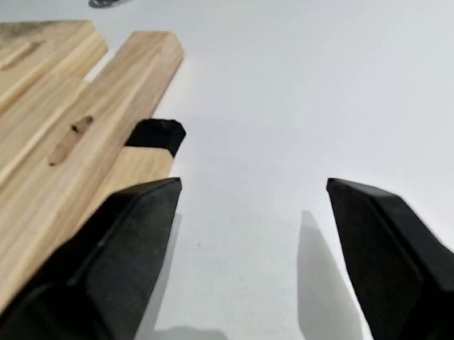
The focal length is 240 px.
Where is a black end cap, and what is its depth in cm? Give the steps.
Pixel: (155, 135)
Endpoints: (133, 129), (182, 140)
Span in pixels = √((182 - 133)² + (140 - 129)²) = 50 px
Real span ≈ 2.7 cm
Distance = focal length · real span / span in pixels = 240 · 2.7 / 50 = 13.0 cm
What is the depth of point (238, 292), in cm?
9.3
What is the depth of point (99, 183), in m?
0.11
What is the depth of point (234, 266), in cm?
9.9
